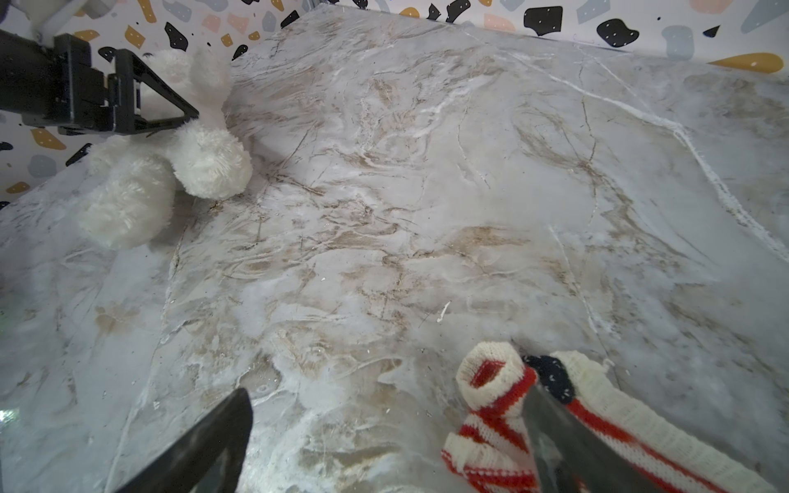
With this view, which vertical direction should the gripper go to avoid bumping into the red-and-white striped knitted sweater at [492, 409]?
Up

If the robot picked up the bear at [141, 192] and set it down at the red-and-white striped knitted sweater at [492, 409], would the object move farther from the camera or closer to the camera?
Closer

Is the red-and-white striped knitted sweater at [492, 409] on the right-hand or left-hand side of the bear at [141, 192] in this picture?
Right

